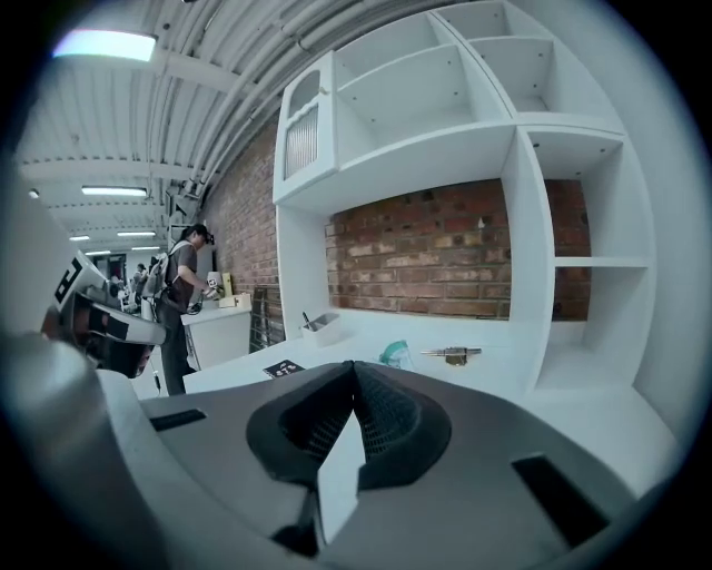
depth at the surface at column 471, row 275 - 507mm
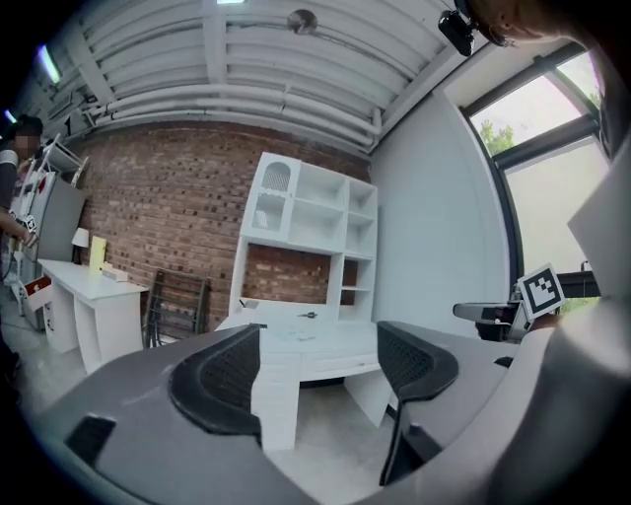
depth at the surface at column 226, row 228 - 1122mm
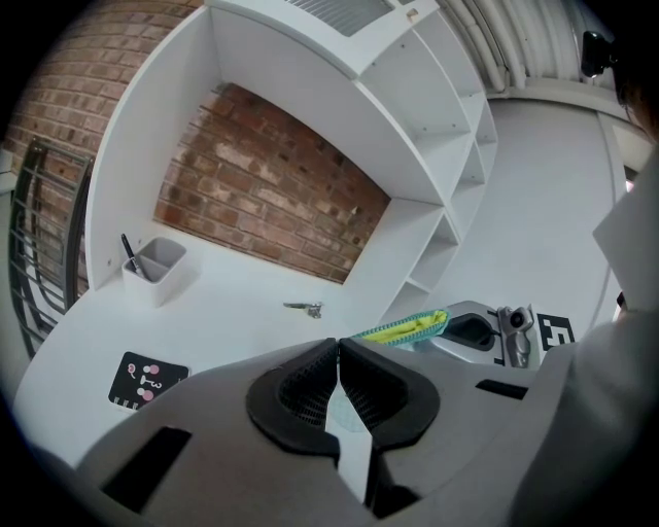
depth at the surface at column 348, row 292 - 612mm
